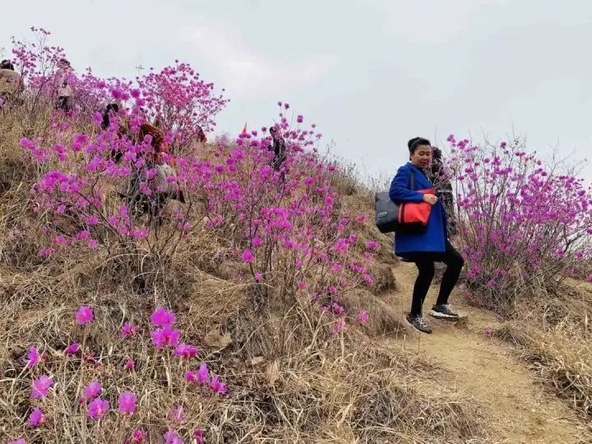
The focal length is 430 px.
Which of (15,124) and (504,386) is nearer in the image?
(504,386)

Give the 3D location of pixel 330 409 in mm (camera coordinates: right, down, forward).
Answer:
(154, 846, 1917)

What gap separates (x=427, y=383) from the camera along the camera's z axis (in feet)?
7.88

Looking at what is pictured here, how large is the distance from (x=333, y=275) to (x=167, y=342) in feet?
7.11

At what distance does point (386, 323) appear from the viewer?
326 centimetres

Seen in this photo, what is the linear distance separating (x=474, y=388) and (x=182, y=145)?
3574 mm

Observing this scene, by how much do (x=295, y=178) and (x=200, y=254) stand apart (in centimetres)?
132

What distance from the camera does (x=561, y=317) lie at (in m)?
3.84

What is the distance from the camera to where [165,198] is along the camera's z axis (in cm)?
327

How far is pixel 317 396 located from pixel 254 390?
30 cm

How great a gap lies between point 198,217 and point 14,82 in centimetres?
318

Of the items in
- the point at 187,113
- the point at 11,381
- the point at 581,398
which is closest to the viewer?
the point at 11,381

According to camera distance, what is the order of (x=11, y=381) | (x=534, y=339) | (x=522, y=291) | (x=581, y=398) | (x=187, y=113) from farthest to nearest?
(x=187, y=113) → (x=522, y=291) → (x=534, y=339) → (x=581, y=398) → (x=11, y=381)

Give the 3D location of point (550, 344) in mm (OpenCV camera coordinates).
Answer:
(1758, 843, 2941)

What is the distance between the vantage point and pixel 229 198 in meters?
3.10

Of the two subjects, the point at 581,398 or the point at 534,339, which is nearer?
the point at 581,398

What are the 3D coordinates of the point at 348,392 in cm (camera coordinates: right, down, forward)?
(25, 81, 202)

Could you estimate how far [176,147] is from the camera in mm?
3775

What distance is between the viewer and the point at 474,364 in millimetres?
2871

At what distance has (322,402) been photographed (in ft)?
6.42

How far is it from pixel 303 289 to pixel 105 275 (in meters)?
1.22

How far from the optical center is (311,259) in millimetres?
2812

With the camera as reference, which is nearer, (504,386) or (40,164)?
(504,386)
